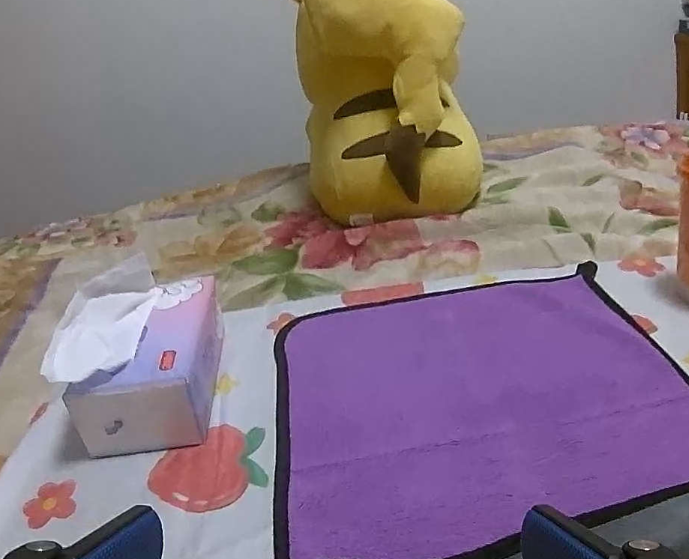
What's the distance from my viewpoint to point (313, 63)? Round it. Somewhere near 28 inches.
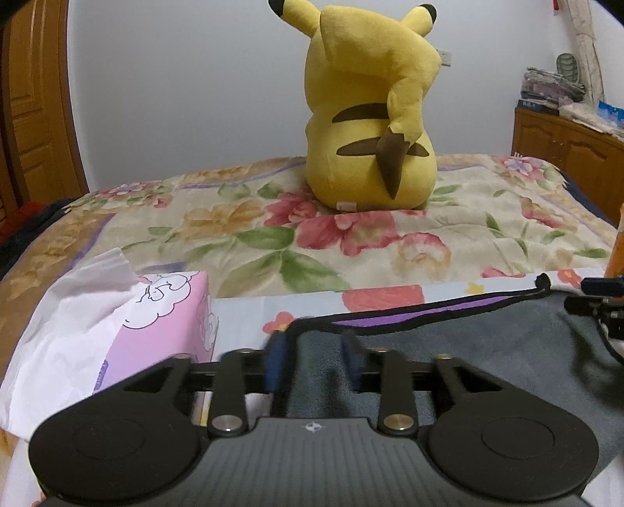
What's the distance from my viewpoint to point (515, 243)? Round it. Somewhere near 15 inches.
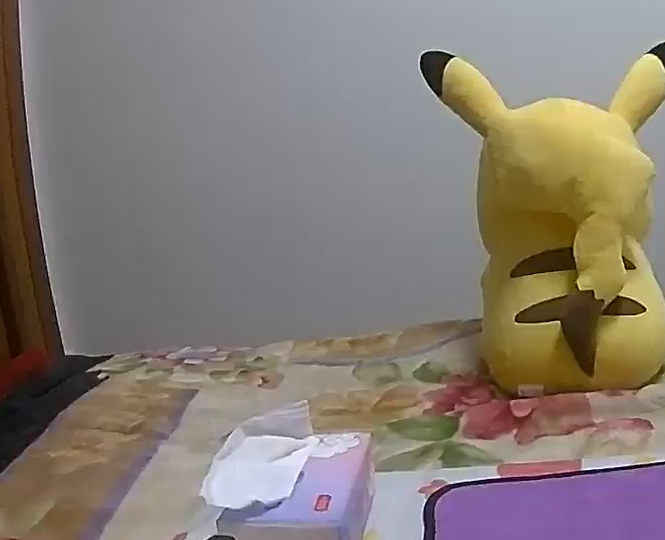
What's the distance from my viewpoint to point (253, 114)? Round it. Somewhere near 75 inches.
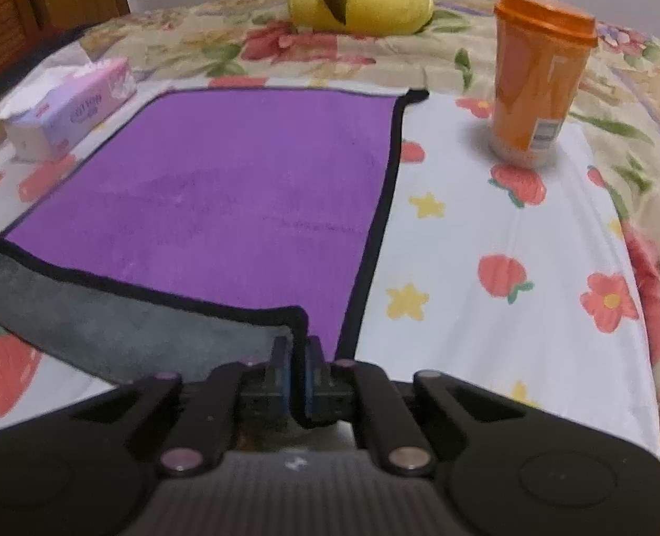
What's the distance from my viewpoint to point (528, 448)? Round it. Somewhere near 2 inches.
